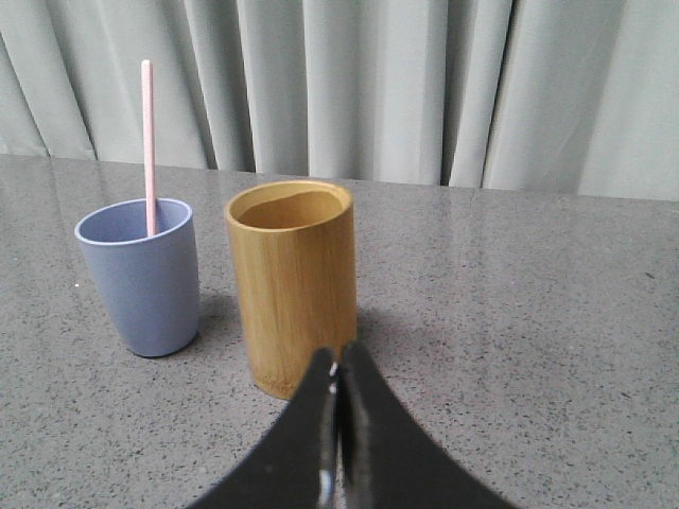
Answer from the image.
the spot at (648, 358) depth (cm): 38
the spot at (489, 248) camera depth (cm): 53
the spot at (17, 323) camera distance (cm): 45
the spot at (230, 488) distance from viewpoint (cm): 7
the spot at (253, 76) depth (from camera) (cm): 71
